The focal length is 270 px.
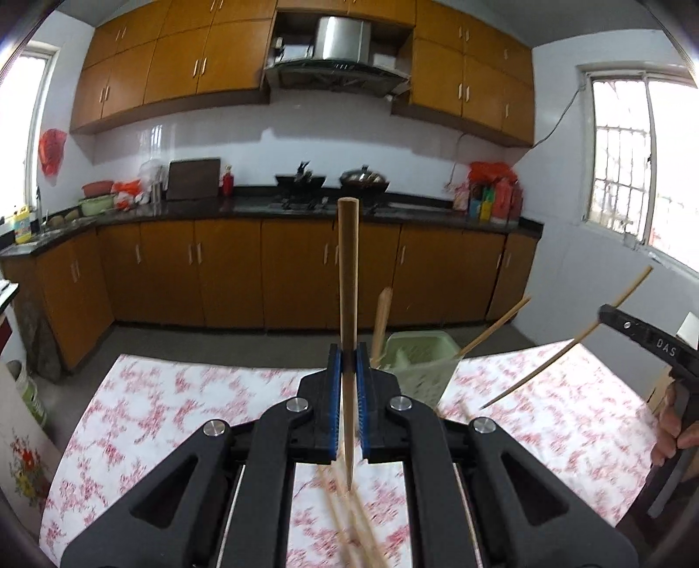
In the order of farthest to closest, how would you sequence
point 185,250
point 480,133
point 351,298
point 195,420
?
point 480,133
point 185,250
point 195,420
point 351,298

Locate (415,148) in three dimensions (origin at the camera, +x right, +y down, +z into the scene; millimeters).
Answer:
(497, -1007, 1782)

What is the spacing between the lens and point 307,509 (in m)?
0.23

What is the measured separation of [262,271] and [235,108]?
119.2 cm

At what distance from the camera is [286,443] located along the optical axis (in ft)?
0.20

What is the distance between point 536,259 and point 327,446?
2.15 metres

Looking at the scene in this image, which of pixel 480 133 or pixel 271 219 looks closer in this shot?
pixel 271 219

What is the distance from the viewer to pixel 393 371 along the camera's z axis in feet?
0.94

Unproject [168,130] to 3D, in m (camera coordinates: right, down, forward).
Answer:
(-1.317, -1.117, 1.401)

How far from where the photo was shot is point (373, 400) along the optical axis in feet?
0.28

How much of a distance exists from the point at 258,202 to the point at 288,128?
612 mm

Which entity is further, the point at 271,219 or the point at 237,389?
the point at 271,219

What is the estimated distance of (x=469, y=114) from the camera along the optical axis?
1.40m

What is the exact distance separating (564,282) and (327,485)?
1.90 m

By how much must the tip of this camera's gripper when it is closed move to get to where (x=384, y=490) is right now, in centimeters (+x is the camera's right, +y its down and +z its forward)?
(4.4, 22.1, 12.9)

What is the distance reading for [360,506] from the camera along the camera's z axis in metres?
0.24

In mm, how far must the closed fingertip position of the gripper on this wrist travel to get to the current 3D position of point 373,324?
1544

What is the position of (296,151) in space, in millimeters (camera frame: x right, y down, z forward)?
(-354, -901, 1662)

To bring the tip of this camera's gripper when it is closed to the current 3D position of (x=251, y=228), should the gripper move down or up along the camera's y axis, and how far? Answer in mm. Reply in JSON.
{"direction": "up", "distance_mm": 316}

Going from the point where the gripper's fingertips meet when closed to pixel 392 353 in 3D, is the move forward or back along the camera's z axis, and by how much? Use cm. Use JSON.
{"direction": "forward", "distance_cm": 22.3}

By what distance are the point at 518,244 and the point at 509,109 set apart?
1.02 meters

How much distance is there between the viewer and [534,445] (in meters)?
0.30

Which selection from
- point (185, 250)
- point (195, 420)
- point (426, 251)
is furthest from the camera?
point (426, 251)

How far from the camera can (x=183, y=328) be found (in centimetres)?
148.6

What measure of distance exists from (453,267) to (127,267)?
78.75 inches

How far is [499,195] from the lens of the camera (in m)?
1.67

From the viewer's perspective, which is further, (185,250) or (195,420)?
(185,250)
